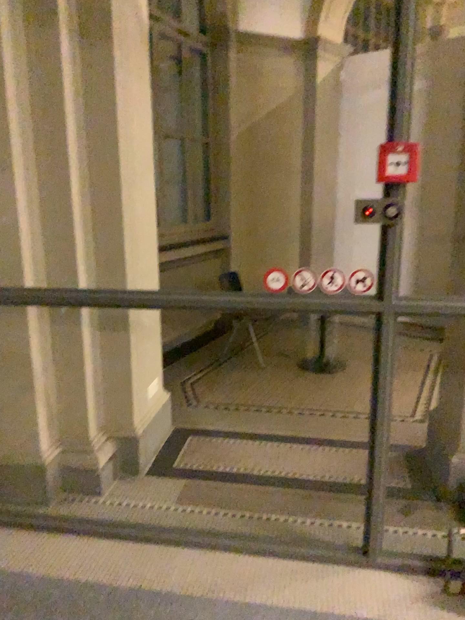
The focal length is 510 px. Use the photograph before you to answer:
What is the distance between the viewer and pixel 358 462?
289cm

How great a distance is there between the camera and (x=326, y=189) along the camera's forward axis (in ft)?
6.36

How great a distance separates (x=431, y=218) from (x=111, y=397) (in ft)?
6.31

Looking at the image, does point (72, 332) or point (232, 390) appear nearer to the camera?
point (72, 332)

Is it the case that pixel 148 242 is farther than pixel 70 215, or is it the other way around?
pixel 148 242

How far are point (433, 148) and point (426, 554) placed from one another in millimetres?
1743

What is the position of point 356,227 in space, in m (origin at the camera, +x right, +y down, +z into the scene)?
(0.47, -0.29, 1.95)

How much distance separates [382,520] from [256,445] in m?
0.93

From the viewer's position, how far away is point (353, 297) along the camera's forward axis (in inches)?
77.8

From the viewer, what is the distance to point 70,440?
2789 millimetres

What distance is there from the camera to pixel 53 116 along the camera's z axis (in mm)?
2484

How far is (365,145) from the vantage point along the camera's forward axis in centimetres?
186

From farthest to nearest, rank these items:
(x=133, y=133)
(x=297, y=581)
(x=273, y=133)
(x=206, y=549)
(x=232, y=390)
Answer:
(x=232, y=390), (x=133, y=133), (x=206, y=549), (x=297, y=581), (x=273, y=133)

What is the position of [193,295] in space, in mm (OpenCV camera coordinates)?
(-157, -32, 2133)

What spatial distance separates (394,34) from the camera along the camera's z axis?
5.78 feet

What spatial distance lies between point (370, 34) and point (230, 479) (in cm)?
227

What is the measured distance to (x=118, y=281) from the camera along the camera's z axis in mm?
2811

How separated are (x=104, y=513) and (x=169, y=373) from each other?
2.11 m

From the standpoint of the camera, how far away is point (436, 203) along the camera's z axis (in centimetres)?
188

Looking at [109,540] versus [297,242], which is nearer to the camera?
[297,242]

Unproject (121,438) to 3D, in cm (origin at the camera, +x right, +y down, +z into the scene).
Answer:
(-63, 77, 294)

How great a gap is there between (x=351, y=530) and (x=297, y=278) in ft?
4.26

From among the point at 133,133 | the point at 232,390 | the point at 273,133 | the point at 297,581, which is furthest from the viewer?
the point at 232,390
